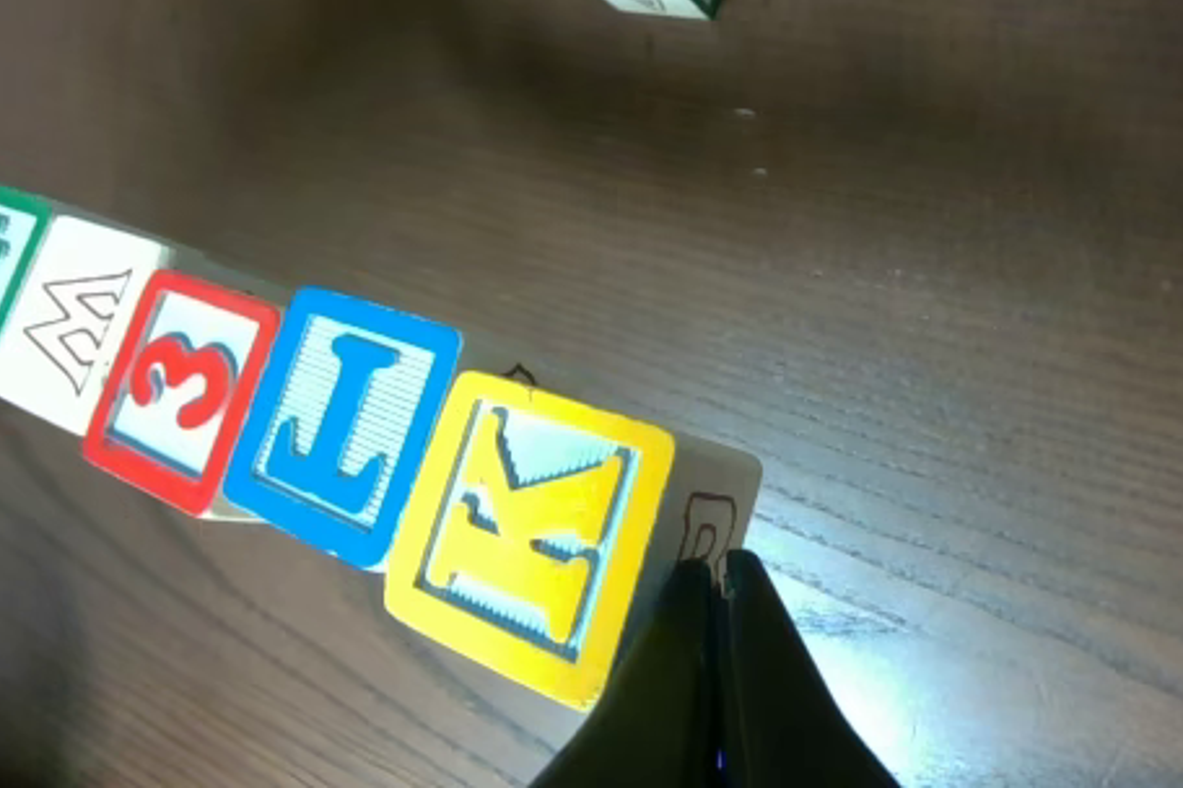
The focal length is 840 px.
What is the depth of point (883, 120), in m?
0.222
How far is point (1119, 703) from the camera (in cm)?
20.1
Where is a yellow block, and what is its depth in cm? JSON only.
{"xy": [520, 550], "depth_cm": 8.6}
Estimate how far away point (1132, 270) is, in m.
0.202
